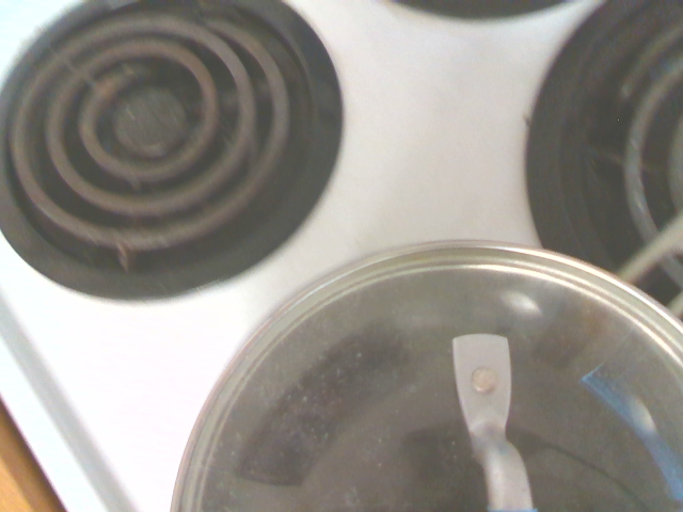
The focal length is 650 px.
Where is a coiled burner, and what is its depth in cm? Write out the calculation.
Pixel: (169, 128)
Edge pixels: (9, 150), (336, 146)
Size in pixels = sqrt((336 - 9)^2 + (150 - 146)^2) = 327 px
Actual size ≈ 16.1 cm
Distance from the camera = focal length * actual size / size in pixels = 650 * 16.1 / 327 = 32.0 cm
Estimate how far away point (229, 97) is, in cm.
32.1
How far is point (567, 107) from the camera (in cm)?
30.7
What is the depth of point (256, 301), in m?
0.301
